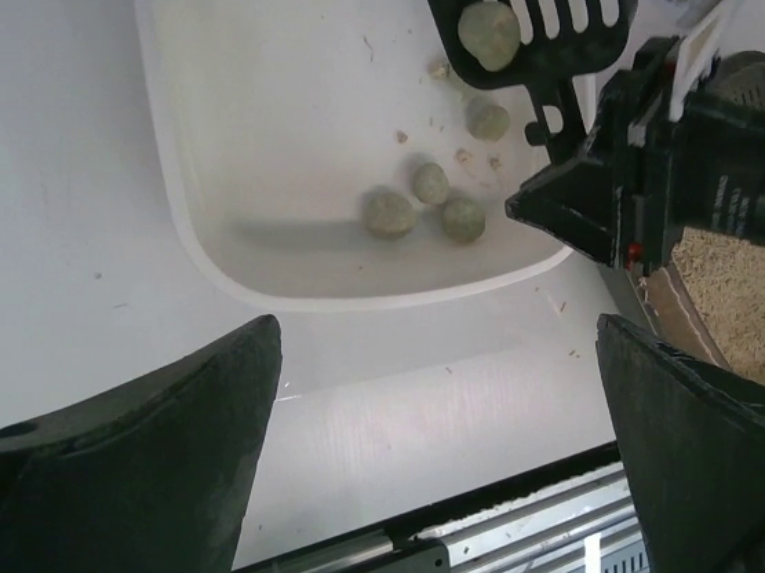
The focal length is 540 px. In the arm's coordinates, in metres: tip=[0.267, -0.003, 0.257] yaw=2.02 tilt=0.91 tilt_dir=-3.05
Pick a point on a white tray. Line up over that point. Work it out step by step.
White tray: at (290, 40)
Where the gripper would land: (305, 278)
Offset right in the picture ≈ -0.004 m
Offset up in the picture ≈ 0.158 m
Picture right, in the arm's axes = (cos(yaw), sin(yaw)) = (cos(2.02), sin(2.02)) = (-0.434, 0.901)
Picture up, in the arm's axes = (-sin(yaw), cos(yaw)) = (-0.901, -0.434)
Move = offset right * picture right + offset up * picture up = -0.004 * (-0.434, 0.901) + 0.158 * (-0.901, -0.434) = (-0.141, -0.072) m
Goal = tip + move = (0.267, -0.003) + (-0.141, -0.072) = (0.126, -0.075) m
Length of the move = sqrt((-0.141)^2 + (-0.072)^2) = 0.158 m
Lined up before the move (within 0.02 m)? 0.158 >= 0.02, so no
